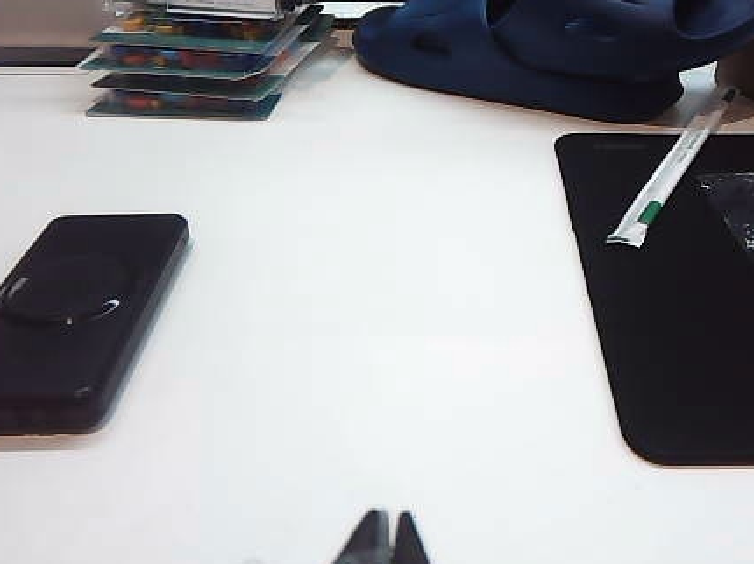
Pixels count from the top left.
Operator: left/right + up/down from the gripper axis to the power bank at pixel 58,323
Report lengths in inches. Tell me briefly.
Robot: Go 6.4 in to the left and 5.1 in down.
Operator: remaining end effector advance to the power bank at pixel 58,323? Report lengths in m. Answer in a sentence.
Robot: The forward distance from the fingertips along the tool axis to the power bank at pixel 58,323 is 0.197 m.
